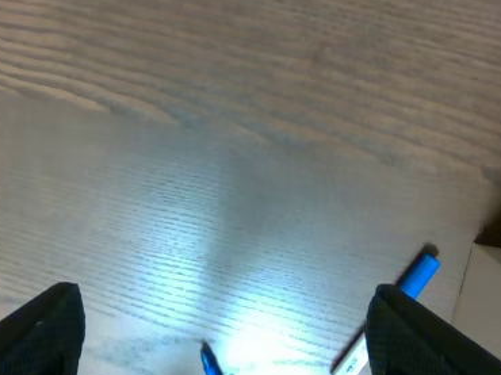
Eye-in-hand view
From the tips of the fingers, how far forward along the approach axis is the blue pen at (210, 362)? 0.194 metres.
